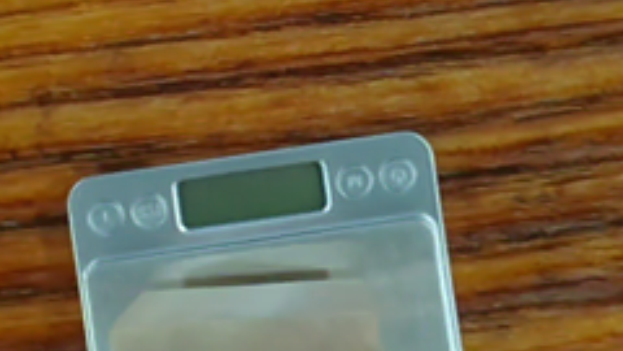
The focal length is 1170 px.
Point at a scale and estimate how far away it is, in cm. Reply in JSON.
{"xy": [263, 263], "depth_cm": 33.3}
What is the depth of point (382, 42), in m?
0.343
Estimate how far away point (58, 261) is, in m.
0.346
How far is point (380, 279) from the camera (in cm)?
33.1
